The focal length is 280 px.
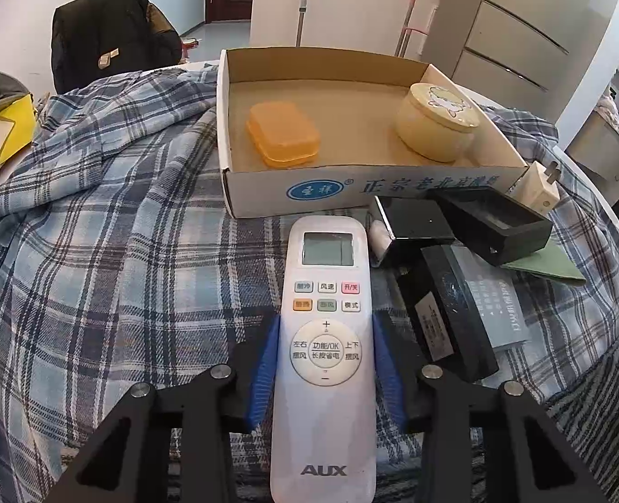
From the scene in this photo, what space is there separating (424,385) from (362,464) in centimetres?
4.3

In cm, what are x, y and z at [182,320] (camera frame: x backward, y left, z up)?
(-12.4, 6.2, -3.4)

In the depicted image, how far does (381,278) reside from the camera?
150 mm

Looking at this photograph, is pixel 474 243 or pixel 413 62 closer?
pixel 474 243

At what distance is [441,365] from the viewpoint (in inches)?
4.40

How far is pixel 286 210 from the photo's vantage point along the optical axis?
157 mm

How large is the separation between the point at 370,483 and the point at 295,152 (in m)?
0.19

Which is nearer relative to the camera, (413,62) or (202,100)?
(202,100)

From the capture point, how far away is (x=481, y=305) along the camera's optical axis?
12.4 centimetres

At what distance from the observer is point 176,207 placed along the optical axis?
0.16 meters

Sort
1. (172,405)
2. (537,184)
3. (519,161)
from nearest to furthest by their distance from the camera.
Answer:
1. (172,405)
2. (537,184)
3. (519,161)

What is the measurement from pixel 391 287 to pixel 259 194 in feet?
0.28

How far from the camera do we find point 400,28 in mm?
1052

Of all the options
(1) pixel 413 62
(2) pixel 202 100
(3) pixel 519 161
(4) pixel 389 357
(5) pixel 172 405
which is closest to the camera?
(5) pixel 172 405

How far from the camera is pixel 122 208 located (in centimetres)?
15.5

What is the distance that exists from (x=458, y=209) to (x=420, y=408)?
11.8 cm

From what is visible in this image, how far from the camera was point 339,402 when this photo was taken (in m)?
0.09

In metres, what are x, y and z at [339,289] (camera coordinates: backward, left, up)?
(-0.121, -0.013, -0.016)

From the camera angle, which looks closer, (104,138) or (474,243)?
(474,243)

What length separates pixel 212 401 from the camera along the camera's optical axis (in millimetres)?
65

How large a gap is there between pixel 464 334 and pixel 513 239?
0.06 meters

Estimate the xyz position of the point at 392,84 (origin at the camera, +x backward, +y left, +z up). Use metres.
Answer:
(-0.280, -0.096, 0.198)
